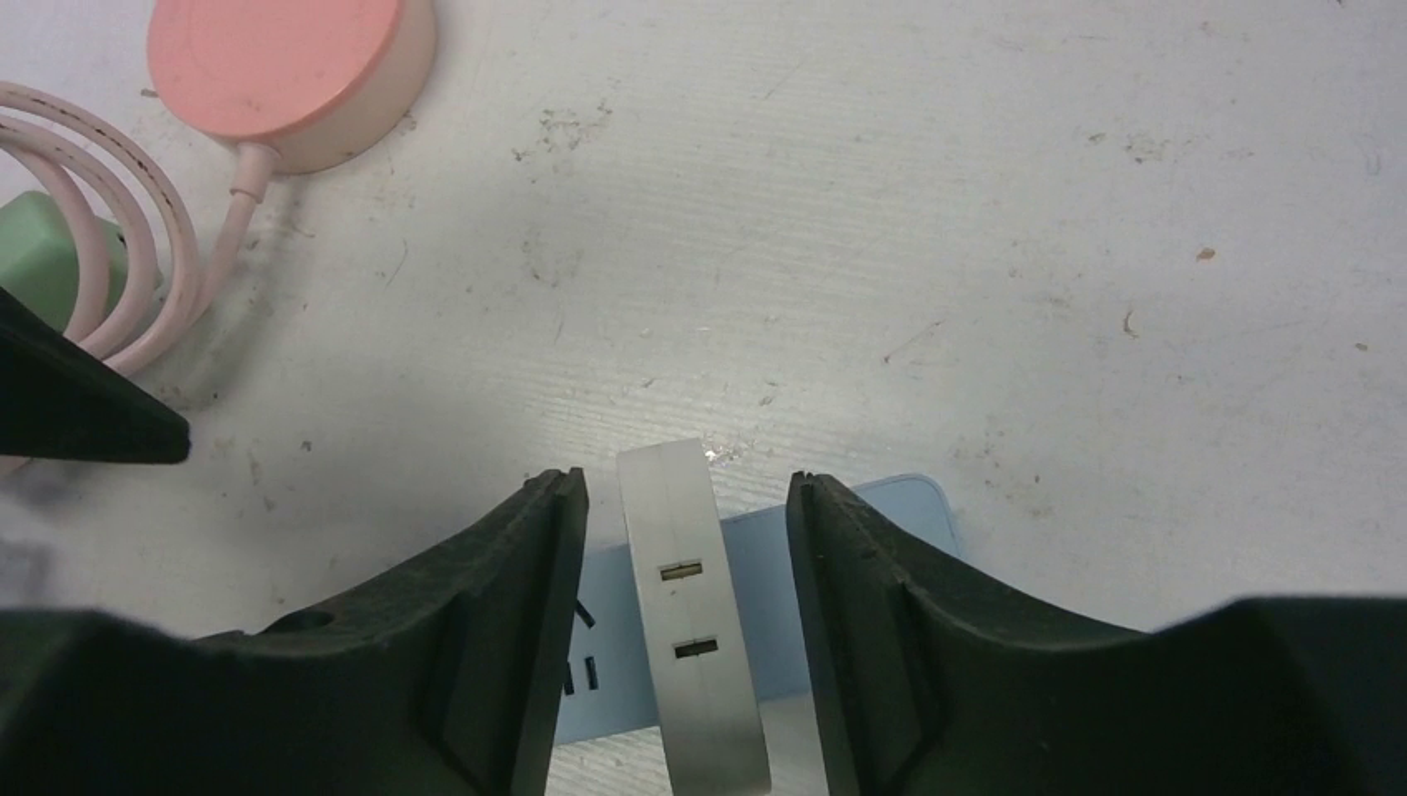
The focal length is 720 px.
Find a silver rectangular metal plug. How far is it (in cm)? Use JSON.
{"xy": [689, 614], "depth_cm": 11.9}
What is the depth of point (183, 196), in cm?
28.2
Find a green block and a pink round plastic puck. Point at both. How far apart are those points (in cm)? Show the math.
Green block: pixel (42, 249), depth ≈ 22.4 cm
Pink round plastic puck: pixel (292, 75), depth ≈ 24.2 cm
Difference in the image plane ≈ 9.3 cm
Depth difference = 24.2 − 22.4 = 1.8 cm
Straight-line distance = √(difference in the image plane² + depth difference²) = √(9.3² + 1.8²) = 9.5 cm
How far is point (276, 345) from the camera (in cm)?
25.5
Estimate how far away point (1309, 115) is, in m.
0.20
